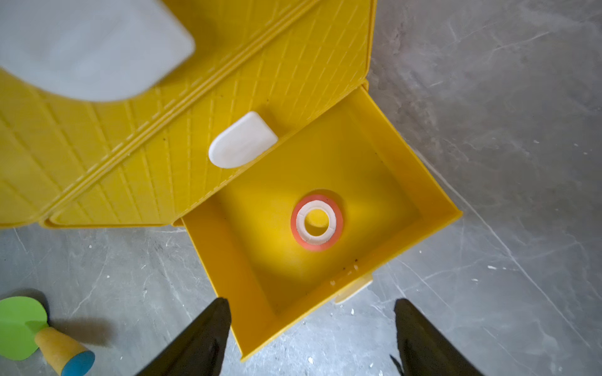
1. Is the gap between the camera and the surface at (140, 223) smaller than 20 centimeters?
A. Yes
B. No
A.
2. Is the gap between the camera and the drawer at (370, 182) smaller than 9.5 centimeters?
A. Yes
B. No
B.
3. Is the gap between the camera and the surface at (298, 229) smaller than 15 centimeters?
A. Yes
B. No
B.
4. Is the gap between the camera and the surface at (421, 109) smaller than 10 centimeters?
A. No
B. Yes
A.
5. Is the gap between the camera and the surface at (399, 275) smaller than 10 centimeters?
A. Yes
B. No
B.
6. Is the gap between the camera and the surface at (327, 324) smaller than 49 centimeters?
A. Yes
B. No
A.
